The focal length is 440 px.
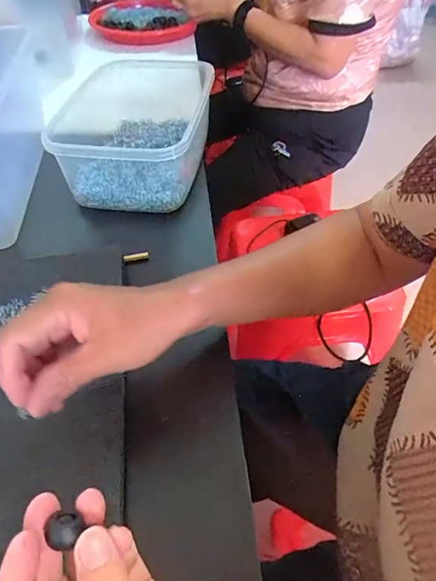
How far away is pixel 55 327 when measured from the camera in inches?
10.62

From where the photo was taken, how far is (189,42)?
93.4 centimetres

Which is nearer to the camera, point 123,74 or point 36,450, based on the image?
point 36,450

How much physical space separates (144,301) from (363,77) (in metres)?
0.822

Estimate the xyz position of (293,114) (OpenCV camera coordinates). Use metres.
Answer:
(0.162, -0.382, 0.931)

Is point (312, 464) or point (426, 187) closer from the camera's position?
point (426, 187)

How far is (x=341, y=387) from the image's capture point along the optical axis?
55.0 centimetres

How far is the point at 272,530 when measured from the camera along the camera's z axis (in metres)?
0.772

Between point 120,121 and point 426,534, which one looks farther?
point 120,121

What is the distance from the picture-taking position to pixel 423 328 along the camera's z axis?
35.8 centimetres

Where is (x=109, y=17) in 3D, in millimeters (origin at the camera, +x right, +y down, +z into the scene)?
(-240, -604, 938)

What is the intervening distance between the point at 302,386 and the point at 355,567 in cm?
20.0

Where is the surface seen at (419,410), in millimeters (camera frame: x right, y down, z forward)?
(132, 78, 292)

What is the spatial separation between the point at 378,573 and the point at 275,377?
0.734 feet

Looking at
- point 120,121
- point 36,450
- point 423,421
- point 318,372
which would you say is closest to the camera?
point 423,421

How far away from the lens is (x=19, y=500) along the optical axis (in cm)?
30.3

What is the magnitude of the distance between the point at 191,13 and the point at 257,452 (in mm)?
814

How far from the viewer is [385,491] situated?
0.317 m

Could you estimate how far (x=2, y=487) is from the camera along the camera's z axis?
0.305m

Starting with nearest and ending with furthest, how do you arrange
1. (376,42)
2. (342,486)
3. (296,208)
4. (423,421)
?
(423,421) < (342,486) < (376,42) < (296,208)

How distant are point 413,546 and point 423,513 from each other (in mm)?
24

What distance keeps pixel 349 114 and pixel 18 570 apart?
97.5cm

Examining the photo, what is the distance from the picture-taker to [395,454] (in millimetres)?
309
